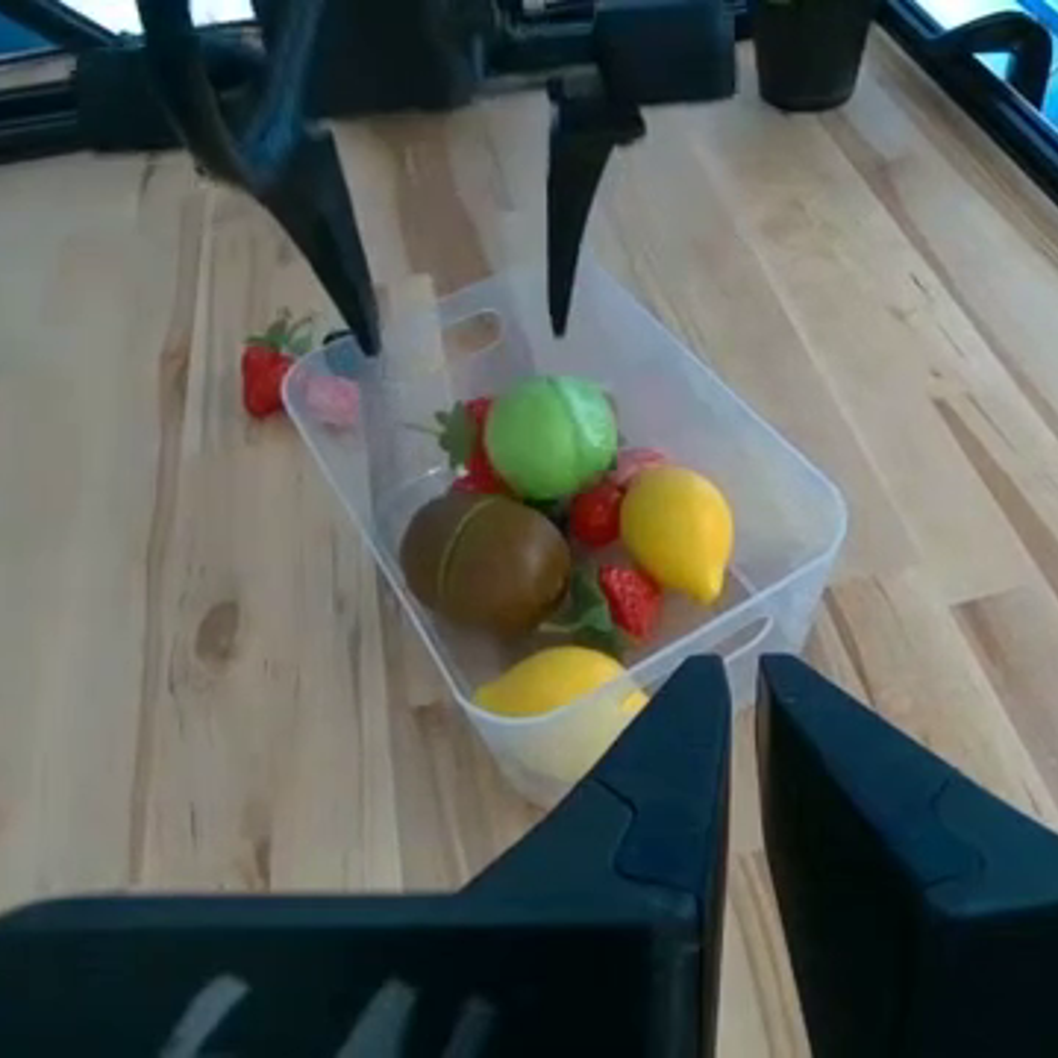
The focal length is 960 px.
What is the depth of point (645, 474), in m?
0.342
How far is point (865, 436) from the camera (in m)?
0.448
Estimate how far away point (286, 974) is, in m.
0.036
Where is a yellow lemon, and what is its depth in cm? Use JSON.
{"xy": [677, 512], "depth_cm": 33.0}
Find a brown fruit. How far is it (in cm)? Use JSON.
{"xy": [480, 548], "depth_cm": 35.4}
